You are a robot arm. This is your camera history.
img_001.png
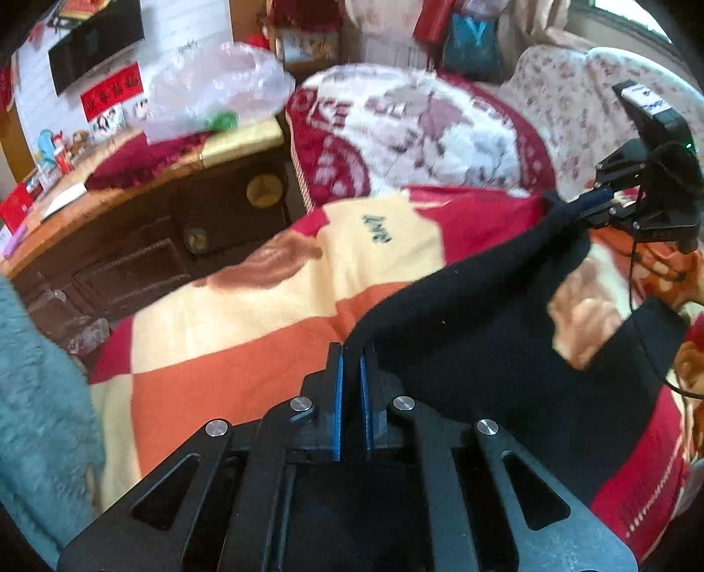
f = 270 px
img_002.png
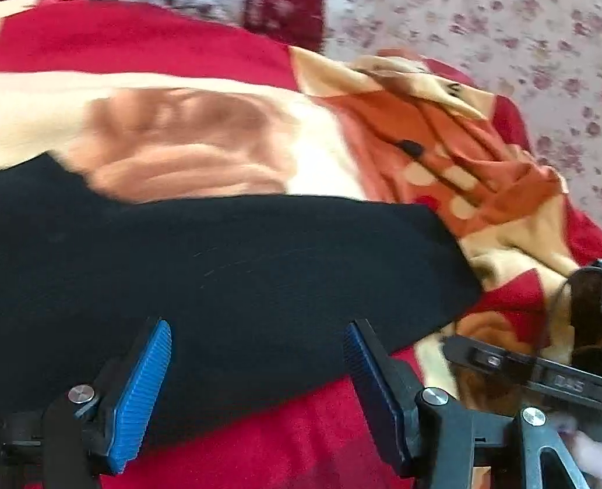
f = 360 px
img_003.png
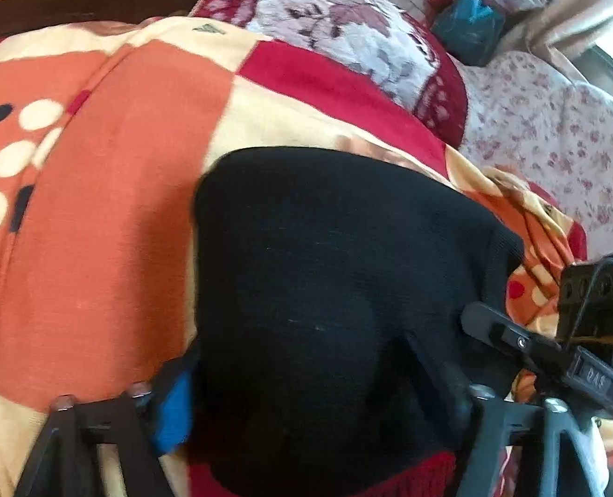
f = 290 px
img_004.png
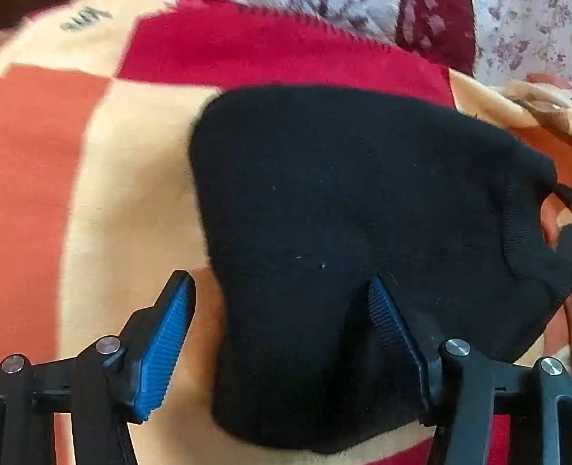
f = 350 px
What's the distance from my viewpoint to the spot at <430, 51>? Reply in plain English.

It's 14.5 inches away.

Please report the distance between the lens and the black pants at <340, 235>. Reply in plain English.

Looks like 5.1 inches.

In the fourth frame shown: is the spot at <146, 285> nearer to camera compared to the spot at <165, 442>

no

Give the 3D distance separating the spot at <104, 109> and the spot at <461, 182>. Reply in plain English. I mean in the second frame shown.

About 13.4 inches, straight-line.

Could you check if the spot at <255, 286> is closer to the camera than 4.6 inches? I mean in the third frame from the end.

no

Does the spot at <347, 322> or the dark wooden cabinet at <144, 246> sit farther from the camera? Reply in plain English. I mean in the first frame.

The dark wooden cabinet at <144, 246> sits farther back.

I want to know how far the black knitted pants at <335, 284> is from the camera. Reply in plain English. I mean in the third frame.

Maybe 3.8 inches.

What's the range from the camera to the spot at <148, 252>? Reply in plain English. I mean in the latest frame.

It's roughly 6.2 inches from the lens.

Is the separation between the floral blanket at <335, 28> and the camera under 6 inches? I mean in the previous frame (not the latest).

no

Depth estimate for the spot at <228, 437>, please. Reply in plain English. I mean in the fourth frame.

Its depth is about 5.1 inches.

